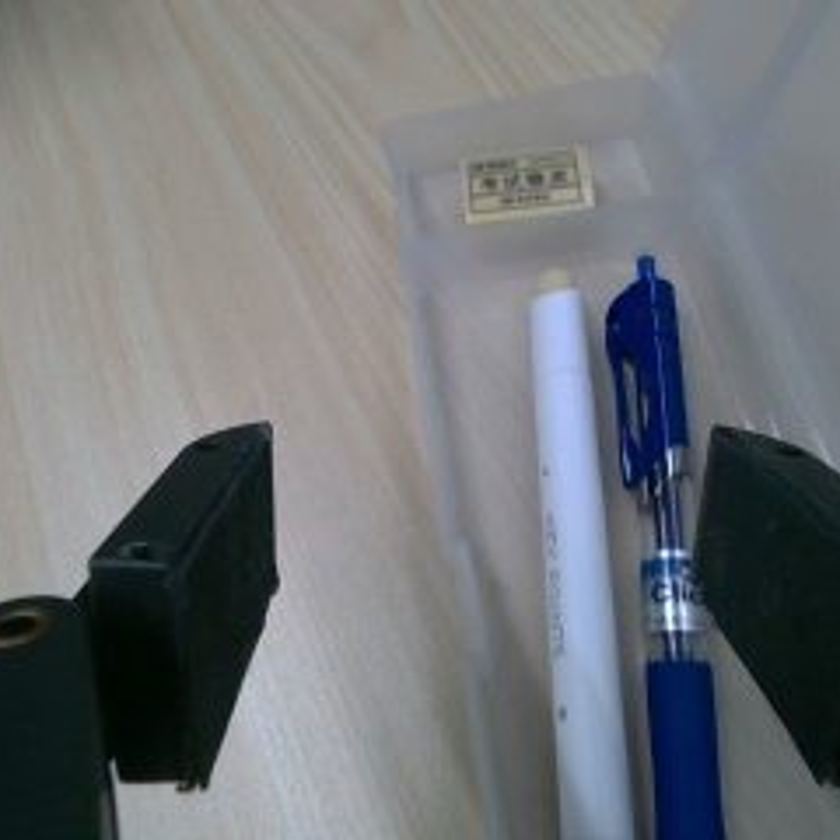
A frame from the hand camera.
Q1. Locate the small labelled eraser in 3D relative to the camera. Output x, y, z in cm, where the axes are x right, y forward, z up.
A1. (2.7, 19.3, 6.1)

